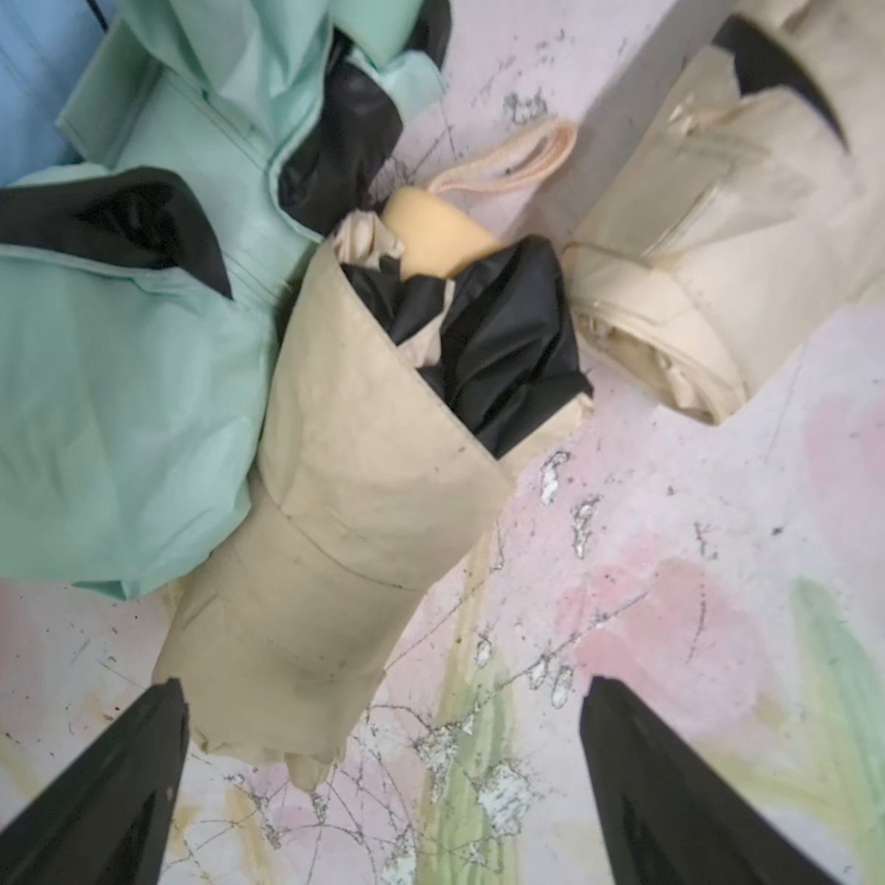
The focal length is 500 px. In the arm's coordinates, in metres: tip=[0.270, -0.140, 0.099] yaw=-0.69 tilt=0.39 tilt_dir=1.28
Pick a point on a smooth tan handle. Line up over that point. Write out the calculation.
Smooth tan handle: pixel (443, 233)
Where the gripper would land: (406, 621)
Offset right in the image ≈ 0.009 m
Offset up in the image ≈ 0.092 m
Image right, in the arm's axes = (cos(yaw), sin(yaw)) = (cos(-0.69), sin(-0.69)) = (0.771, -0.637)
Image up, in the arm's axes = (-sin(yaw), cos(yaw)) = (0.637, 0.771)
Move = offset right × image right + offset up × image up = 0.009 × (0.771, -0.637) + 0.092 × (0.637, 0.771) = (0.066, 0.065) m
Goal = tip + move = (0.270, -0.140) + (0.066, 0.065) = (0.336, -0.075) m
Distance to move = √(0.066² + 0.065²) = 0.093 m
Lined up already (within 0.02 m)? 0.093 ≥ 0.02, so no
